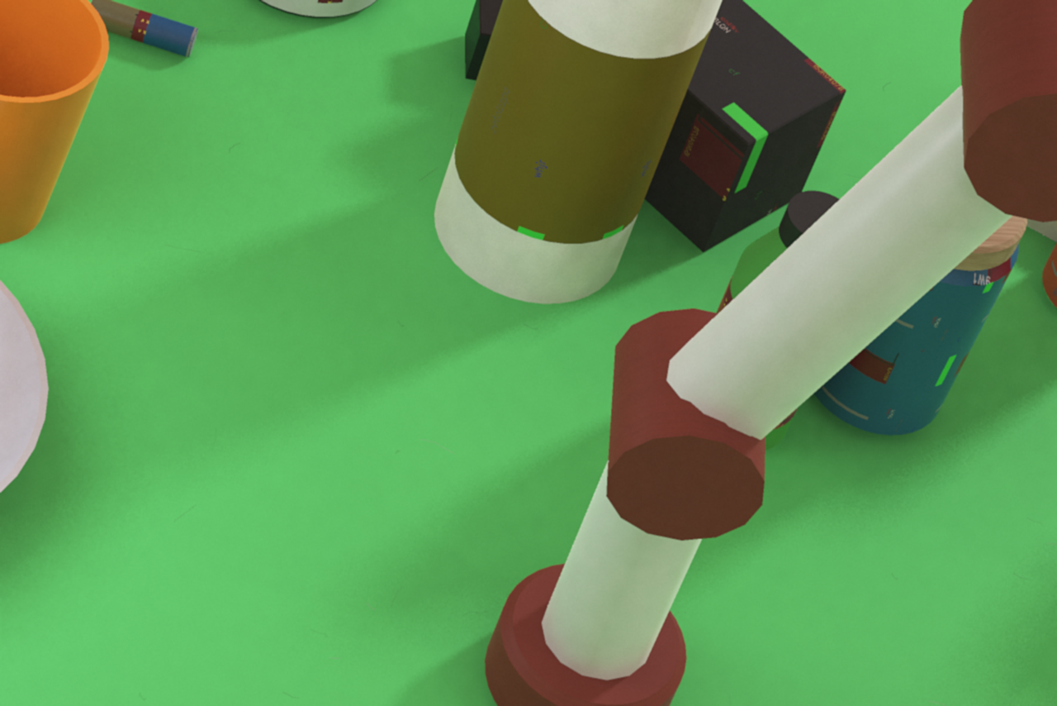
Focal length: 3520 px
How much farther from the viewer is the point at <1038, 231> than the point at <794, 226>?

The point at <1038, 231> is farther by 23 cm.

What depth does the camera see the battery at pixel <146, 27> at?

I'd estimate 162 cm.

What distance separates the point at <493, 129> from the battery at pixel <146, 27>?

Close to 19 cm.

How far off is the point at <493, 129> from whoever took this picture?

About 153 cm.

The point at <131, 116> is how far from the camera?

Approximately 159 cm.

Estimate the distance that separates the point at <898, 703> and the point at <131, 116>.

I get 44 cm.

What is the distance between the camera and the point at <341, 436>?

The depth is 150 cm.

Report the point-to-point distance between the point at <566, 58> and the point at <794, 226>.

Around 12 cm.

